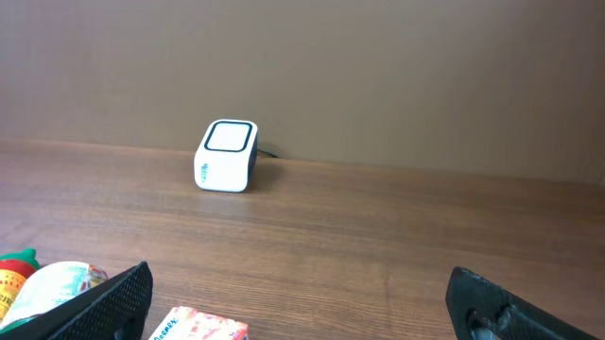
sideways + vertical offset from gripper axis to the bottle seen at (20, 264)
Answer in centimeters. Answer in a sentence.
Move 26.9 centimeters to the left and 13.4 centimeters down.
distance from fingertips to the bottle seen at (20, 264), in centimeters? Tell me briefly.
33.7 centimeters in a straight line.
